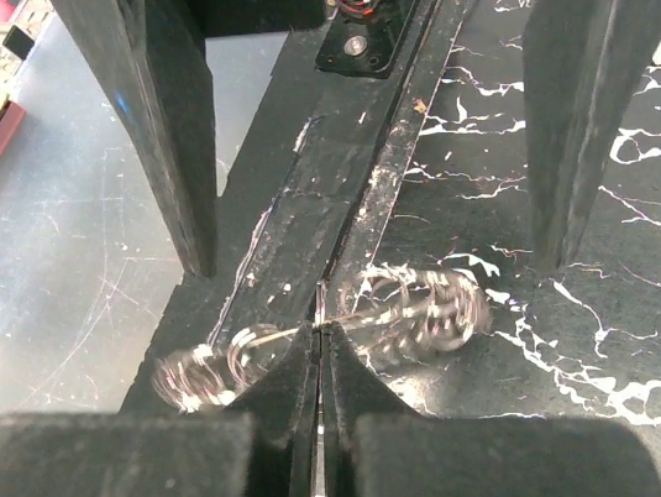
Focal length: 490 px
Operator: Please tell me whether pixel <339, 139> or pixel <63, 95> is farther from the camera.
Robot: Pixel <63, 95>
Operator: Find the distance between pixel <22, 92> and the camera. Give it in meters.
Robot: 0.587 m
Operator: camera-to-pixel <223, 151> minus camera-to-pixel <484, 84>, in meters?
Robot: 0.066 m
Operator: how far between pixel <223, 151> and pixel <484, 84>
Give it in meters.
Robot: 0.223 m
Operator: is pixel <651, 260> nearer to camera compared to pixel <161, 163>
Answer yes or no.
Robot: No
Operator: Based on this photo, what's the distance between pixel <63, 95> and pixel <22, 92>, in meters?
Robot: 0.079 m
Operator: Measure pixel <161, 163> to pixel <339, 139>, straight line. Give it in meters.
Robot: 0.295 m
